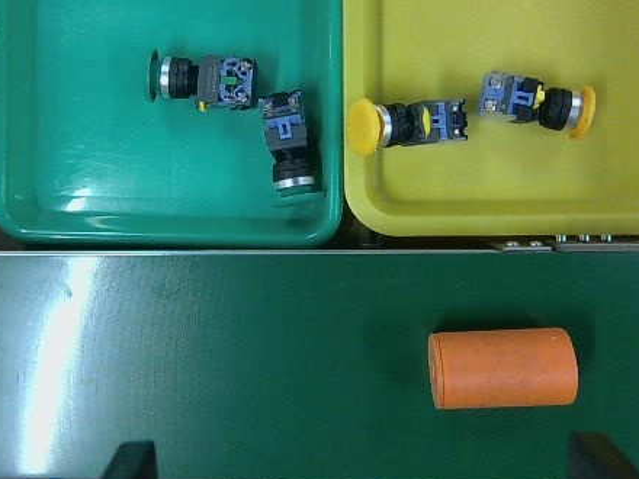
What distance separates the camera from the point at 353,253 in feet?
1.426

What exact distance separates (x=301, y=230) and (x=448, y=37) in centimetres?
17.6

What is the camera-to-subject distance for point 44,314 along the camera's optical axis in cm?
44.2

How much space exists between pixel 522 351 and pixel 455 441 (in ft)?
0.255

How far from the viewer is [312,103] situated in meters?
0.492

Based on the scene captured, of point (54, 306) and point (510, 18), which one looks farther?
point (510, 18)

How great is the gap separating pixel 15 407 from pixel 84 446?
5.3cm

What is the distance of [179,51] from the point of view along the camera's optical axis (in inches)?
19.38

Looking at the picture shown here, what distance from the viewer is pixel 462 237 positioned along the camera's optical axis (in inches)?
19.13

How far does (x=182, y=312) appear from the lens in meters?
0.440

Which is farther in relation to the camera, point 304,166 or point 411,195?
point 411,195

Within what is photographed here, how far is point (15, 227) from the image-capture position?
483 mm

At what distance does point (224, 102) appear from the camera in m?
0.468

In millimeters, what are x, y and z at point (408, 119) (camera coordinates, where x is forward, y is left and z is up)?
(448, -59, 80)

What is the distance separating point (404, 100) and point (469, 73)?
0.051 m

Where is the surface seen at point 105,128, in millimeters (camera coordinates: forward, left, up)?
(498, 160, 83)

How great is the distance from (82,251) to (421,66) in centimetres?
27.2

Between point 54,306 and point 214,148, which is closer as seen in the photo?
point 54,306

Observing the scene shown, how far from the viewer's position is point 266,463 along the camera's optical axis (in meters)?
0.446

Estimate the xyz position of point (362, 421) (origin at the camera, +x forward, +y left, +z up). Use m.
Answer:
(0.443, -0.028, -0.118)

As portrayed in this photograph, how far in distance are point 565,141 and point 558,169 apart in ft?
0.068
